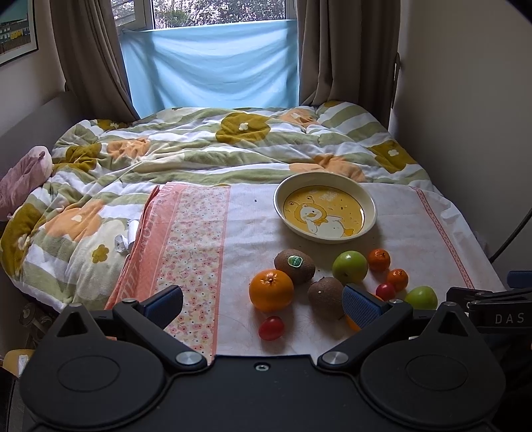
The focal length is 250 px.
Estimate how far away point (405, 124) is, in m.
1.21
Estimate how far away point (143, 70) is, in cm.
127.8
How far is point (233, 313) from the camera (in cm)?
34.2
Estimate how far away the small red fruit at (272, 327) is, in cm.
32.1
